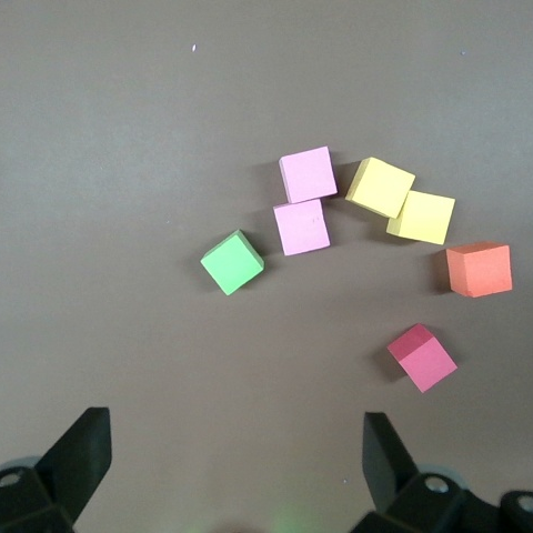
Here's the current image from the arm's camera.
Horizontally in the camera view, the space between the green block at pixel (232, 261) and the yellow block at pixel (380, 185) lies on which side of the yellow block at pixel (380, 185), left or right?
left
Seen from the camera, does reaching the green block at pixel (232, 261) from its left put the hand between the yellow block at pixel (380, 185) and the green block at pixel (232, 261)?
no
